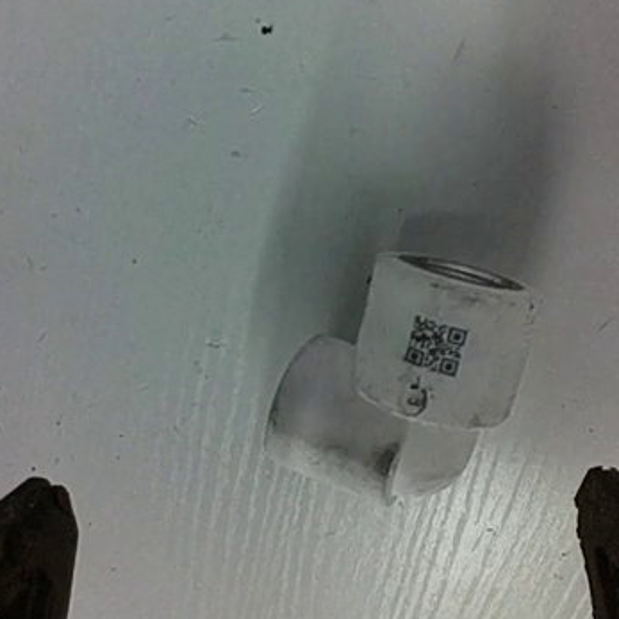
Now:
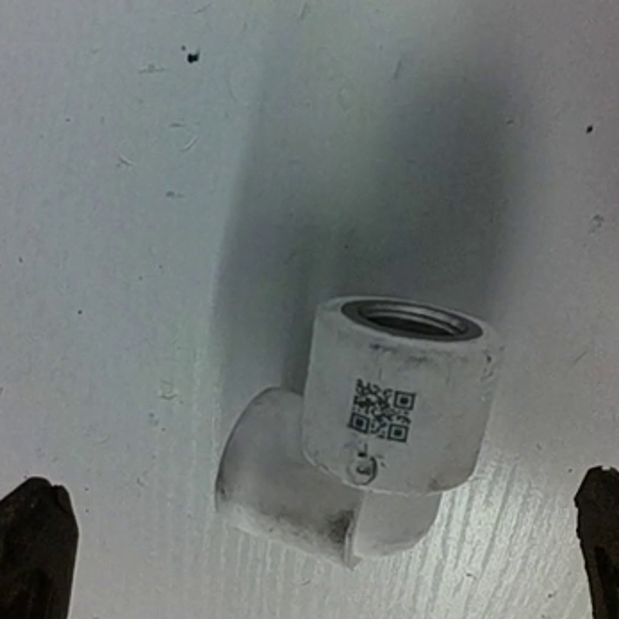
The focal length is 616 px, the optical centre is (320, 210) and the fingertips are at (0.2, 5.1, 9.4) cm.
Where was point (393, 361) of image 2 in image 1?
[450, 299]
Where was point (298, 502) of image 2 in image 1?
[347, 434]
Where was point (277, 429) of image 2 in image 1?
[329, 368]
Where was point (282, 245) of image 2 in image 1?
[338, 207]
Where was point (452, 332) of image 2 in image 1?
[498, 284]
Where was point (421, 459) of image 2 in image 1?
[467, 393]
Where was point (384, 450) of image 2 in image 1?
[435, 383]
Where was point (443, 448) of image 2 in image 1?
[487, 385]
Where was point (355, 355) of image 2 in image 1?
[415, 293]
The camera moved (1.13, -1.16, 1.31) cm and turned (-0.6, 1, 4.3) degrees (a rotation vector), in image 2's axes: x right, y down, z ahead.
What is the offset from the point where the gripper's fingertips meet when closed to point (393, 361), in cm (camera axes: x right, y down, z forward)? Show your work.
Match in image 1: (450, 299)
Lens distortion: small
Without the rotation = (450, 299) rotated by (0.6, -1, -4.3) degrees = (445, 283)
Parallax in y = 283 - 361 = -78 px
Pixels from centre = 283 - 210 = 73 px
Depth = (focal length * move down - pixels from centre * move ahead) / parallax = (616 * (-1.16) - 73 * 1.31) / (-78) = (-714.56 - 95.63) / (-78) = -810.19 / (-78) = 10.4 cm
Right of the camera = (x - centre x) * depth / focal length = (393 - 320) * 10.4 / 616 = 1.2 cm
Down from the camera = (y - centre y) * depth / focal length = (361 - 210) * 10.4 / 616 = 2.5 cm
From the fingertips = (right, down, depth) - fingertips = (1.2, 2.5, 10.4) - (0.2, 5.1, 9.4) = (1.0, -2.6, 1.0) cm
If I closed now, would that point be between the fingertips? no
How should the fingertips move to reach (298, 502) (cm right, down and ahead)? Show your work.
Match in image 1: (347, 434)
Lens distortion: too large to triangulate
Estimated depth ~ 11.1 cm
Right of the camera ~ -0.4 cm
Down from the camera ~ 5.7 cm
From the fingertips = (right, down, depth) - fingertips = (-0.4, 5.7, 11.1) - (0.2, 5.1, 9.4) = (-0.6, 0.6, 1.7) cm
If I closed now, would that point be between the fingertips? maybe
